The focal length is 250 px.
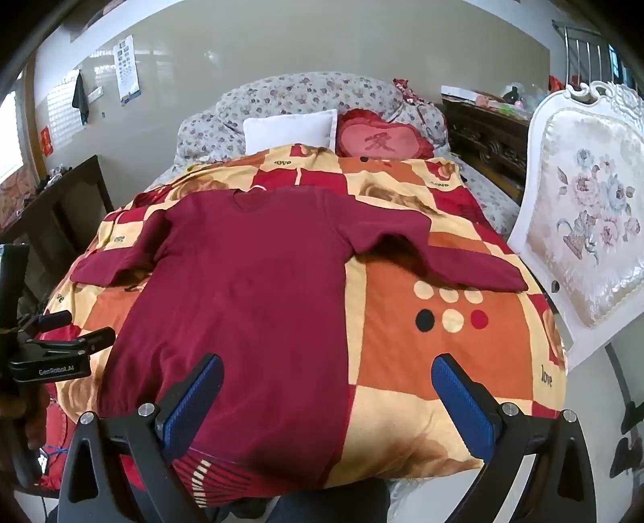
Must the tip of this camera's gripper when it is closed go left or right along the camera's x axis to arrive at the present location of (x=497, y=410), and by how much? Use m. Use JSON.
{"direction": "right", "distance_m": 0.059}

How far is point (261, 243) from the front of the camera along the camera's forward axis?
410 millimetres

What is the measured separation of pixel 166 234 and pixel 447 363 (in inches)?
21.20

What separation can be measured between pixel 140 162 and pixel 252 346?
1.78m

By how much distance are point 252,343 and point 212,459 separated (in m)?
0.15

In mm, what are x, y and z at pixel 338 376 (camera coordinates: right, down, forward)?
(16, 100, 259)

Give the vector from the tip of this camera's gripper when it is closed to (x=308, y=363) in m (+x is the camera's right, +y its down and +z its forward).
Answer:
(-0.018, 0.052, 0.140)

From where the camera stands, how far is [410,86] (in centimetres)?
103.8

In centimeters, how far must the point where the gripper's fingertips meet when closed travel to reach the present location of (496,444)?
9.5

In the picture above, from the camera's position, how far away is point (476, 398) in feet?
0.23

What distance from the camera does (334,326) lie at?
0.979 ft

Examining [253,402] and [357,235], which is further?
[357,235]

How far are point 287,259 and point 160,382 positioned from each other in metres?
0.26

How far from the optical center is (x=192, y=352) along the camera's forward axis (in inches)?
10.87

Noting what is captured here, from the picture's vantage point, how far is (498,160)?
2.683ft

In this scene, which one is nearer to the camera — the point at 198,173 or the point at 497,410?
the point at 497,410

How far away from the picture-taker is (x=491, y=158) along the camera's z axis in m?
0.86

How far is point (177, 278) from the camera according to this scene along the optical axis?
1.228 feet

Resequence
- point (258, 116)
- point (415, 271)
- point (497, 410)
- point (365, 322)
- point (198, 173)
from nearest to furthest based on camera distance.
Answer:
point (497, 410)
point (365, 322)
point (415, 271)
point (198, 173)
point (258, 116)

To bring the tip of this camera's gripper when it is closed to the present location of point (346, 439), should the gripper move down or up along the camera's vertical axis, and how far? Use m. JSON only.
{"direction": "down", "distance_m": 0.119}

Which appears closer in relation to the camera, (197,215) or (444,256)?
(444,256)

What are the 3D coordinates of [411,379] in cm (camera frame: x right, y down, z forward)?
(10.4, 11.2, 26.6)

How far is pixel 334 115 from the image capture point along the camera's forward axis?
88.4 cm

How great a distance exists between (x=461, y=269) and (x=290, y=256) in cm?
27.1

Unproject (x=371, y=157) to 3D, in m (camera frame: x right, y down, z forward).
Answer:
(0.187, -0.496, 0.866)

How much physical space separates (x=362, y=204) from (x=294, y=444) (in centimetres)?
42.0

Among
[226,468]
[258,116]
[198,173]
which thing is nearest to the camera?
[226,468]
